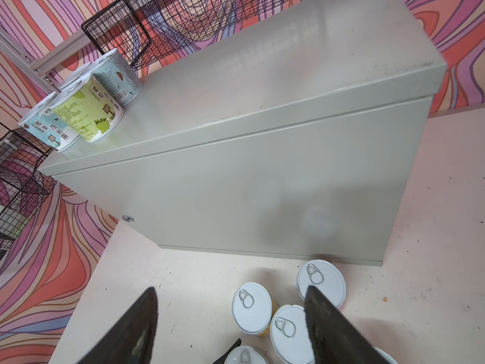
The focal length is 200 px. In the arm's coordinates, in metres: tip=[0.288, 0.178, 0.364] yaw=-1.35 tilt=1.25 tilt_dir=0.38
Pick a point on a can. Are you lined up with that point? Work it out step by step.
Can: pixel (319, 273)
Where the gripper would land if it went straight down: (316, 357)
Gap right in the picture ≈ 0.038 m
Gap up in the picture ≈ 0.098 m
Picture right, in the arm's axes = (cos(yaw), sin(yaw)) = (cos(-1.35), sin(-1.35)) = (0.219, -0.976)
Picture up, in the arm's axes = (-sin(yaw), cos(yaw)) = (0.976, 0.219)
Move = gap right · picture right + gap up · picture up = 0.038 · (0.219, -0.976) + 0.098 · (0.976, 0.219) = (0.104, -0.016) m
Target = tip + move = (0.288, 0.178) + (0.104, -0.016) = (0.392, 0.162) m
Distance to move = √(0.104² + (-0.016)²) = 0.105 m
Lined up (within 0.02 m)? 0.105 ≥ 0.02, so no
